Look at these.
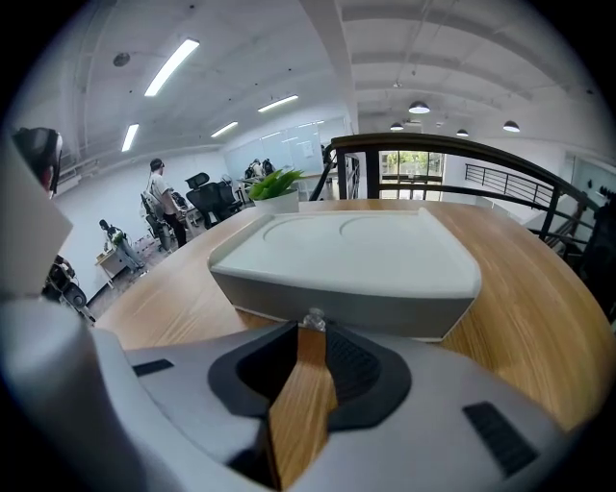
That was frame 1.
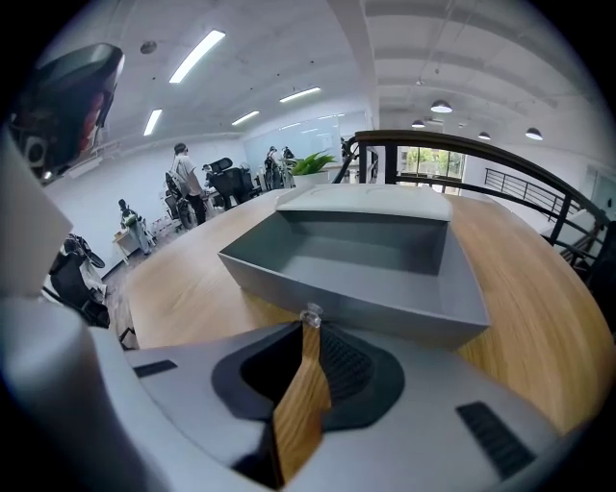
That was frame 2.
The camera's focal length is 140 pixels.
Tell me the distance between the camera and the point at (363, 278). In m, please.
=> I'd estimate 0.16 m.
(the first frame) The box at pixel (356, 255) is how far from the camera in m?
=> 0.13 m, roughly.
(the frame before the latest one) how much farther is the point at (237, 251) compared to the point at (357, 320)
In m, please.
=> 0.06 m more distance.
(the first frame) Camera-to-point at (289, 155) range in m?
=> It's about 4.14 m away.
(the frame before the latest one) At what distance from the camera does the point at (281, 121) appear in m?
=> The camera is 3.63 m from the point at (281, 121).
